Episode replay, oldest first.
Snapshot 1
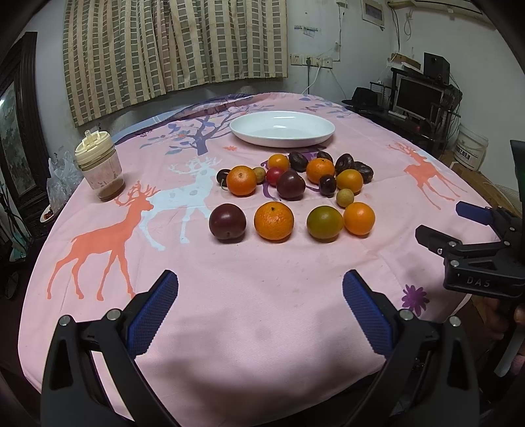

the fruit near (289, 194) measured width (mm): 38
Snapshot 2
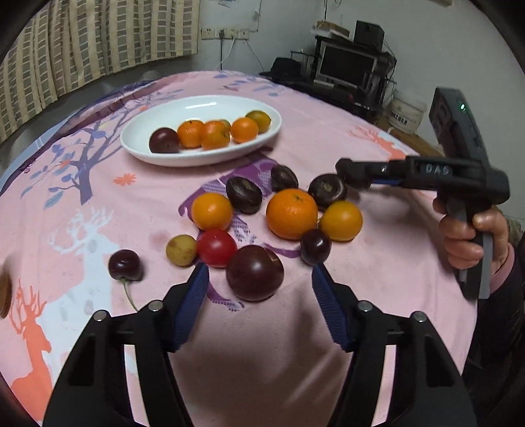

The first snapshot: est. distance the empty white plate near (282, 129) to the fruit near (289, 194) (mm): 312
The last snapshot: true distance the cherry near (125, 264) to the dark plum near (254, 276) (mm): 98
